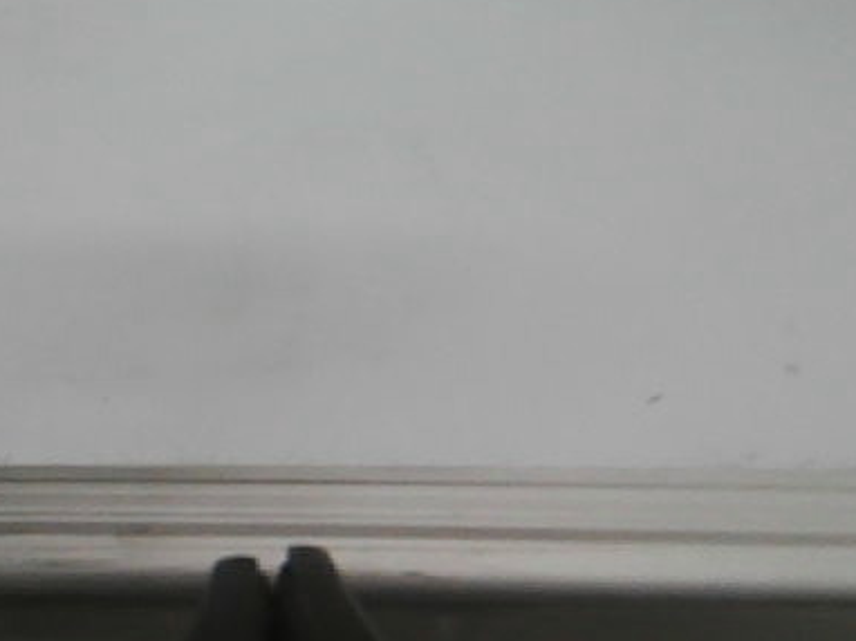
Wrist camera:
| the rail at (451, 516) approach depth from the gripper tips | 2.4 in |
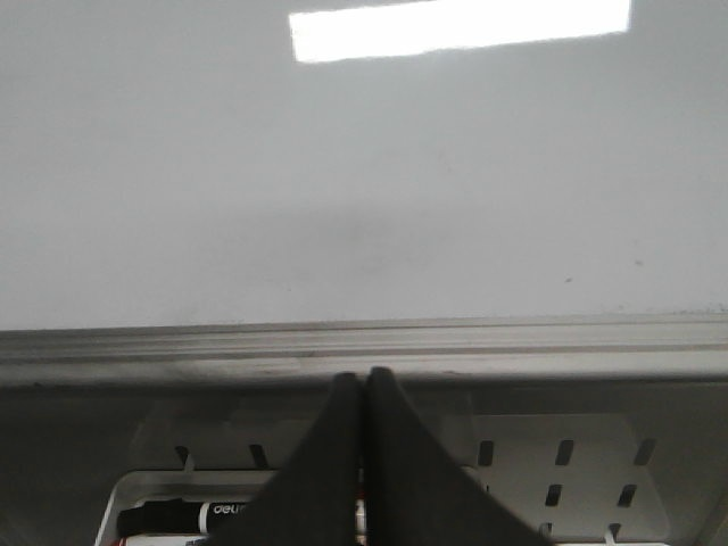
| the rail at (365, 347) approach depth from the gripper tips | 2.3 in |
